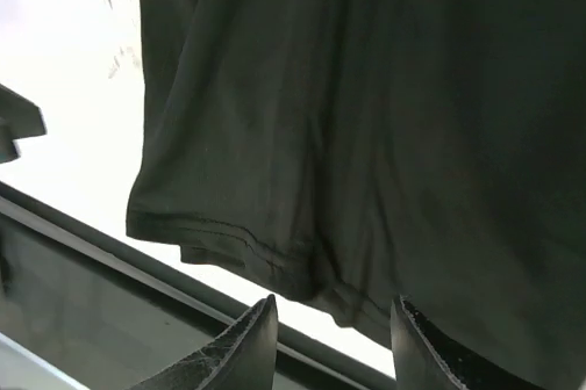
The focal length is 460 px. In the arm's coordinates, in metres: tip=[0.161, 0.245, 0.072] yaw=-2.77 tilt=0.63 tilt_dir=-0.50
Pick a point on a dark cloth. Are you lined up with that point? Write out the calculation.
Dark cloth: pixel (478, 142)
Going straight down, the gripper lands at: (387, 251)
Offset right in the image: about 0.032 m
Offset up in the image: about 0.049 m
Image right, in the arm's axes = (cos(yaw), sin(yaw)) = (cos(-2.77), sin(-2.77)) = (-0.932, -0.363)
Image up, in the arm's axes = (-sin(yaw), cos(yaw)) = (0.363, -0.932)
Move = offset right * image right + offset up * image up = 0.032 * (-0.932, -0.363) + 0.049 * (0.363, -0.932) = (-0.012, -0.057) m
Goal = tip + move = (0.161, 0.245) + (-0.012, -0.057) = (0.149, 0.188) m
Length of the move = sqrt((-0.012)^2 + (-0.057)^2) = 0.058 m
Lined up (within 0.02 m)? 0.058 >= 0.02, so no
